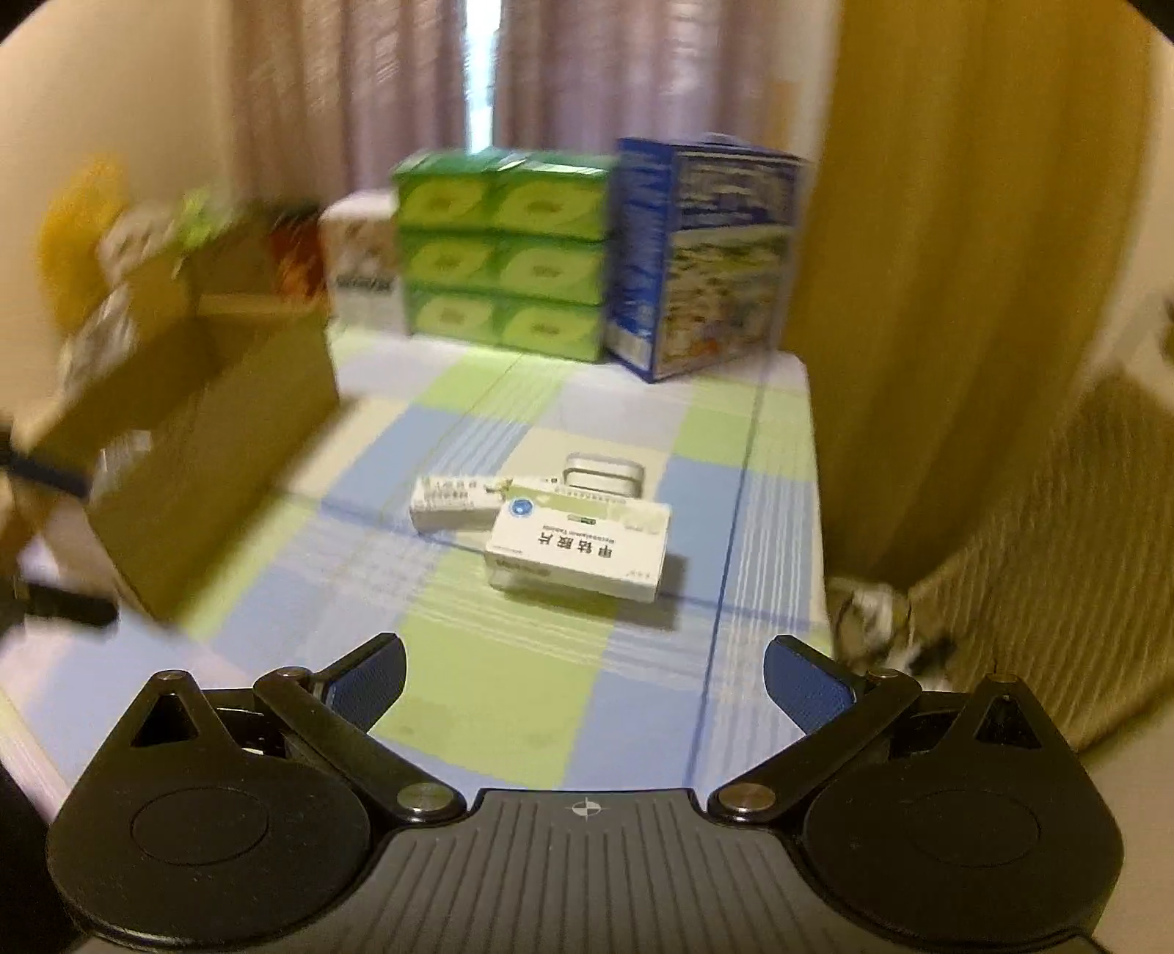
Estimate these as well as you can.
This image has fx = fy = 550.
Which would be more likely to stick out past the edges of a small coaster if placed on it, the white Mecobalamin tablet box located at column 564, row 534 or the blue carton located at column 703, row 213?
The blue carton
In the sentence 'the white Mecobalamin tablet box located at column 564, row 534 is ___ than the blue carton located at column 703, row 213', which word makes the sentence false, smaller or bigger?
Bigger
